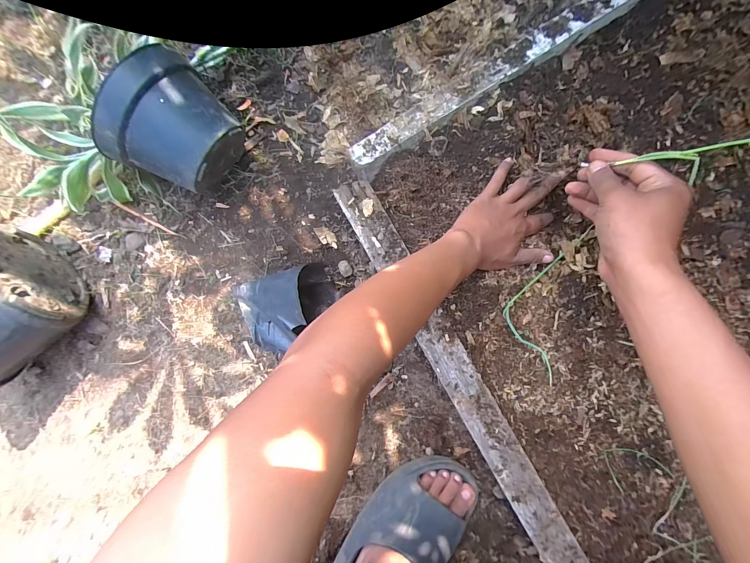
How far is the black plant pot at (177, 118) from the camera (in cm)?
40.8
